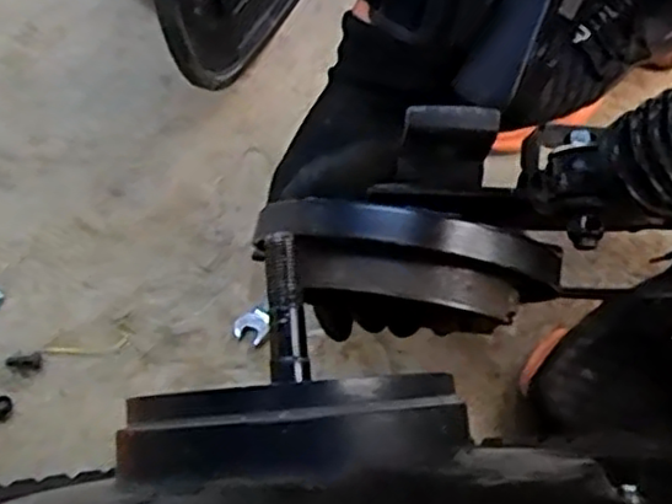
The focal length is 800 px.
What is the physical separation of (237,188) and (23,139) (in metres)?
0.157

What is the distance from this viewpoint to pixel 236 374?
50.1 cm

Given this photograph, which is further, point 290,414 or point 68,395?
point 68,395

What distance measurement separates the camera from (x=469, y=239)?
11.74 inches

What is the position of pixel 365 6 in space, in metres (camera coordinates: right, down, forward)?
(0.014, -0.115, 0.375)

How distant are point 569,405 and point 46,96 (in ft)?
1.390

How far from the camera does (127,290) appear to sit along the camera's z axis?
1.719 feet

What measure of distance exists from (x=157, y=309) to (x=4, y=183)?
0.144 m

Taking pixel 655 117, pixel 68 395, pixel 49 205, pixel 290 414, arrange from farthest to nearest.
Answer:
pixel 49 205
pixel 68 395
pixel 655 117
pixel 290 414

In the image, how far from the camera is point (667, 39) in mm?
594

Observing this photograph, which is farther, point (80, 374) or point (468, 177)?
point (80, 374)

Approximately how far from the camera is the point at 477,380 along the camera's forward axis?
0.510 metres

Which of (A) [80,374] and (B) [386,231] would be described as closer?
(B) [386,231]

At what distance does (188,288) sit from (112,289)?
0.163 feet

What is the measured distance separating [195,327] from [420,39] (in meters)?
0.248

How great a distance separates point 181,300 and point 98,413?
3.52 inches

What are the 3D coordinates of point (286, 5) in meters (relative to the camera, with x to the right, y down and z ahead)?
(-0.041, -0.204, 0.659)

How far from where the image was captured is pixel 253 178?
1.849ft

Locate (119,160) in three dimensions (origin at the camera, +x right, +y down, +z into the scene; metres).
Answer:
(-0.155, -0.066, 0.570)

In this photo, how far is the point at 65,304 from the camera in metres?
0.516

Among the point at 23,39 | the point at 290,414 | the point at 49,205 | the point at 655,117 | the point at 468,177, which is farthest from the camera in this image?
the point at 23,39

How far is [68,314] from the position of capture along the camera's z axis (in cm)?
51.2

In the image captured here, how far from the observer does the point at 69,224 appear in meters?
0.541
